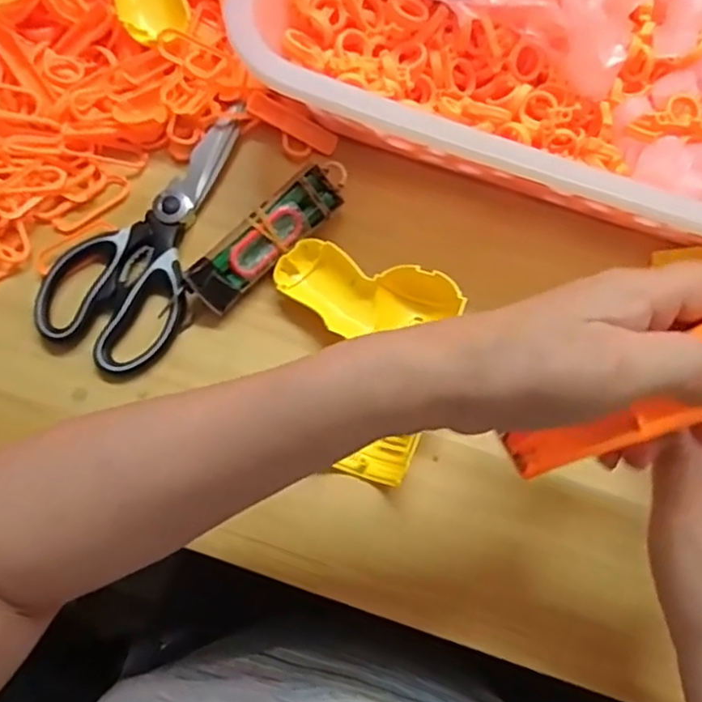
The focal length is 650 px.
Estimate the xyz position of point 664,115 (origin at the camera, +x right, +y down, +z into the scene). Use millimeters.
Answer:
(199, -146, 403)

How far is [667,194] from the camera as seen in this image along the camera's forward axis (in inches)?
14.58

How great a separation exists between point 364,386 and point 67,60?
0.362 metres

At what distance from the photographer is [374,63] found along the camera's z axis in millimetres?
417

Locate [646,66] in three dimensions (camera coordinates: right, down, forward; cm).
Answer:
(20.1, -18.9, 43.5)

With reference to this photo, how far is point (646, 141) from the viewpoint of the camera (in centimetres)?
40.4

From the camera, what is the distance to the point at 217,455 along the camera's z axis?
0.247 metres

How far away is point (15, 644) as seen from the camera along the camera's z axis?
0.915ft

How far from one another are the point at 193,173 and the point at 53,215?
0.096 m

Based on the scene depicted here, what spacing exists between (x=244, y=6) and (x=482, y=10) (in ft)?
0.458

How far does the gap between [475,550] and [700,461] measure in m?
0.158

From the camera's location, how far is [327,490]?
1.236 feet

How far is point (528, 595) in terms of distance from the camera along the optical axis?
0.375m

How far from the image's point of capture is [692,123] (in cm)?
40.3

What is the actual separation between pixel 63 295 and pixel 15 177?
8.2cm

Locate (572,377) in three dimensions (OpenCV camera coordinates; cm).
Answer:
(7.2, 0.9, 20.4)

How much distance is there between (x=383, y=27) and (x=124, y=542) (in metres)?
0.346

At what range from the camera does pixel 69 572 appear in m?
0.260
